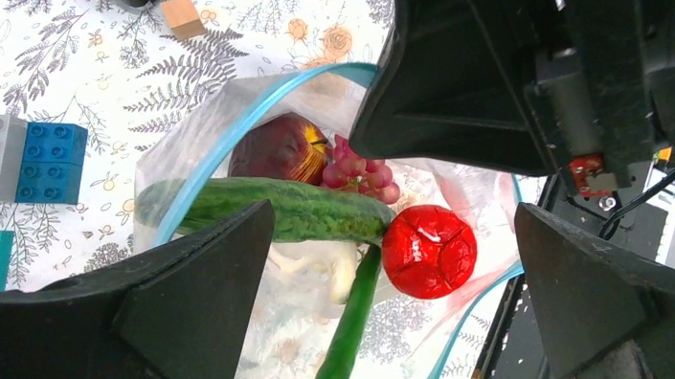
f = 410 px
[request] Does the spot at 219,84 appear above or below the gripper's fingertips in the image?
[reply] above
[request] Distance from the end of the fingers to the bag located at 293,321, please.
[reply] 24.1 centimeters
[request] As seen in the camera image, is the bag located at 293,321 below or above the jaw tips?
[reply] below
